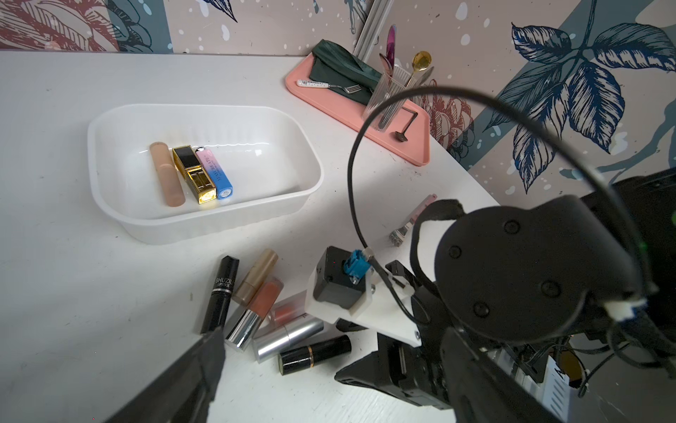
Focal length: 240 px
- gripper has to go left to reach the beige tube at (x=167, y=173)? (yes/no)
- yes
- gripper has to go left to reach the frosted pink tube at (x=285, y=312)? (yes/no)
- yes
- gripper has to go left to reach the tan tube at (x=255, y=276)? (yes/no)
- yes
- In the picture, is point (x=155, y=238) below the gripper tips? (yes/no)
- no
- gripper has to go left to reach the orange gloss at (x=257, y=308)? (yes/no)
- yes
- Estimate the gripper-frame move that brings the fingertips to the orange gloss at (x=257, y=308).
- left by 3.2 inches / down by 4.7 inches / forward by 4.7 inches
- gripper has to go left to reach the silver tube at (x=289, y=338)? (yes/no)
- yes
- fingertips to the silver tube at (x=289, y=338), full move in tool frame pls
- left by 1.8 inches / down by 5.5 inches / forward by 4.0 inches
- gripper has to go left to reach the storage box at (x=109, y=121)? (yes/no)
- yes
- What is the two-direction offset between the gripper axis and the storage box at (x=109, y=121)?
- left by 9.8 inches / up by 1.9 inches
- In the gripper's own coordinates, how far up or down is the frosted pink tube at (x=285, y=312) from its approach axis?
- down by 5.2 inches
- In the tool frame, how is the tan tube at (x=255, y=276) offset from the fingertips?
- left by 3.5 inches / down by 4.0 inches / forward by 5.8 inches
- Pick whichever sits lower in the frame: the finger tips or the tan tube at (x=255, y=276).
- the finger tips
